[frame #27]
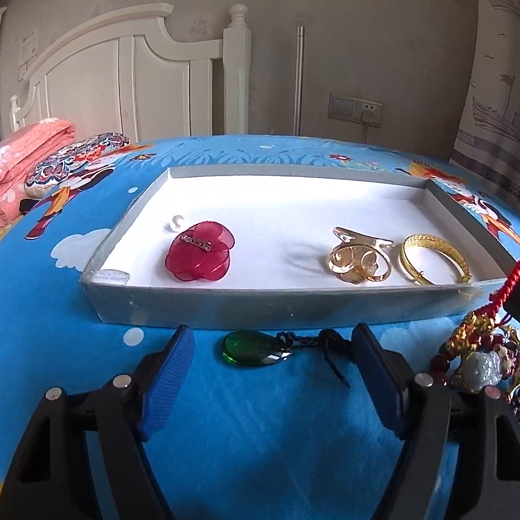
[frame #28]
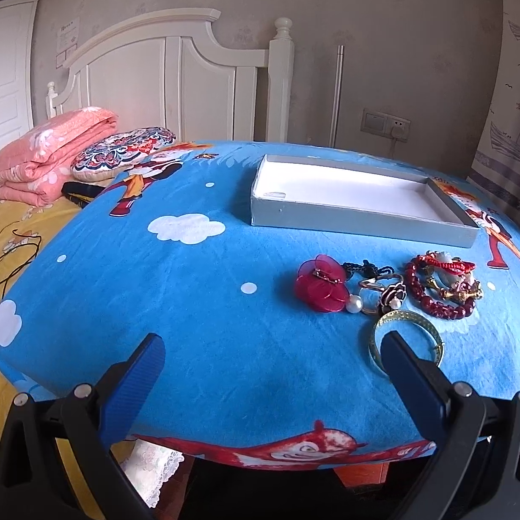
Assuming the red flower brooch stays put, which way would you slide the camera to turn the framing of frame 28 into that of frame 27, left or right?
Right

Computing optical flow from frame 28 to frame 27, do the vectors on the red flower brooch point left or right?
Left

